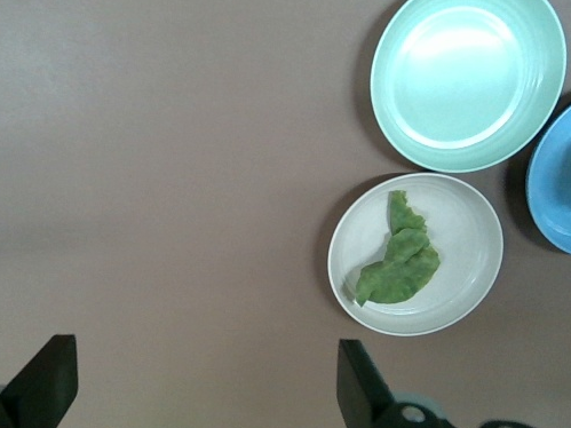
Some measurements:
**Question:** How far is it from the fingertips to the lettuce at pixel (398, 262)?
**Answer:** 38.1 centimeters

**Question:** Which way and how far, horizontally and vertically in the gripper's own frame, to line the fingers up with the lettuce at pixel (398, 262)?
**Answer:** right 19.1 centimeters, then down 4.5 centimeters

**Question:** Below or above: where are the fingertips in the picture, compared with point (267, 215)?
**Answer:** below

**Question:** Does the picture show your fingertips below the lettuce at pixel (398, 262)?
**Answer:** yes

